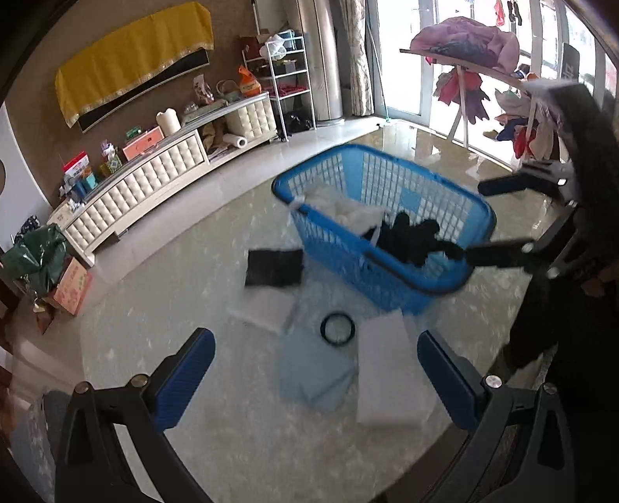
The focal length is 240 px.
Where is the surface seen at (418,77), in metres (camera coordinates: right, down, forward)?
(0.832, -1.358, 1.350)

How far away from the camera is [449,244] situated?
0.858ft

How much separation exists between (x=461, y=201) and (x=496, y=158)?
1.791 m

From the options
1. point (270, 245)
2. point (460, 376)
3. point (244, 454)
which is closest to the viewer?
point (460, 376)

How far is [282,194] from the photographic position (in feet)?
0.922

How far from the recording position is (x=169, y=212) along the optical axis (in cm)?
126.2

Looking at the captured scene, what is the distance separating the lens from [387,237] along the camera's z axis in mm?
298

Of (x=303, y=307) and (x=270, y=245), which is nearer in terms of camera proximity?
(x=303, y=307)

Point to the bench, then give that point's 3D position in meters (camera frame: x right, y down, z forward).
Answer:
(194, 279), at (-0.199, 0.047, 0.378)

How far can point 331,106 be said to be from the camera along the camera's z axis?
167.2 cm

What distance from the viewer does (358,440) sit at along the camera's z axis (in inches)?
7.81

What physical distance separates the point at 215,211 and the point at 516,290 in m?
0.603

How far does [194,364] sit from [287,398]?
20.7 cm

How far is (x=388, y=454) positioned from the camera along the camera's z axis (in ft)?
0.592

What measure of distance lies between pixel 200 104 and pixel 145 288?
4.539 feet

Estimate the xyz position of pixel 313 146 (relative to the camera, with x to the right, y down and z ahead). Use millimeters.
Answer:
(27, -732, 1558)

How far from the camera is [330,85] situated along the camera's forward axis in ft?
5.058

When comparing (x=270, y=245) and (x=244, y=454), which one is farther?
(x=270, y=245)
